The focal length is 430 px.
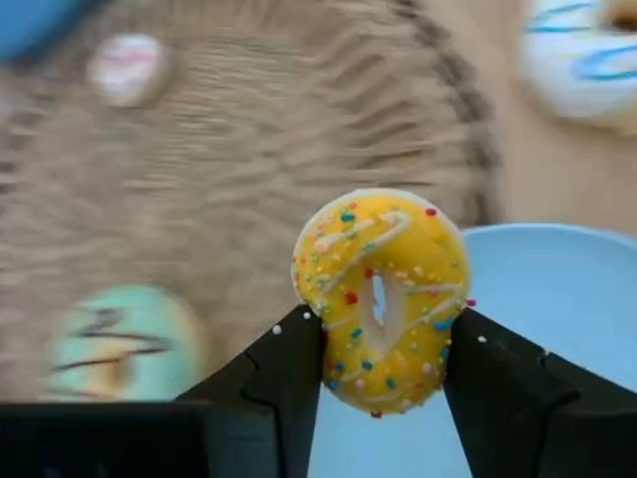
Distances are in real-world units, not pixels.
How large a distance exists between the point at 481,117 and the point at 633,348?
4.34 inches

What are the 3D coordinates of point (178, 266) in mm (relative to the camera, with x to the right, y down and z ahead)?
(-74, 15, 232)

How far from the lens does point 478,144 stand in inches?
7.39

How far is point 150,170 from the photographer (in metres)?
0.256

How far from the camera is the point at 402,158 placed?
0.654 ft

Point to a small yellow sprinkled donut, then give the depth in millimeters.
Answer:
(382, 299), 93 millimeters

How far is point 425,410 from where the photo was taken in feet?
0.536

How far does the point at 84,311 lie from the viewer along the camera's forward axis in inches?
8.21

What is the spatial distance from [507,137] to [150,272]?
0.191m

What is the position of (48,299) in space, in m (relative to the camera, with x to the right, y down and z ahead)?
(-0.160, 0.036, 0.262)

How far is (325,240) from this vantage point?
9.3 centimetres

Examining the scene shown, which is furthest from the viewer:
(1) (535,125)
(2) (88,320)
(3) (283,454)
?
(2) (88,320)

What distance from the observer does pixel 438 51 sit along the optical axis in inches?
8.16

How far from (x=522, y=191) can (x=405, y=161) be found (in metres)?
0.053

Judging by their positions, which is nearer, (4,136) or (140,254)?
(140,254)

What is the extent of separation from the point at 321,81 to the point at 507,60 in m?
0.091

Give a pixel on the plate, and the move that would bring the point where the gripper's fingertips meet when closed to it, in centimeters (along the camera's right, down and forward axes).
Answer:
(588, 312), offset (7.8, 0.5, 3.7)

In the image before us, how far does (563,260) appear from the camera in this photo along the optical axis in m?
0.149

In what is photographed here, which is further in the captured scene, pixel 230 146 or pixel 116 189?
pixel 116 189
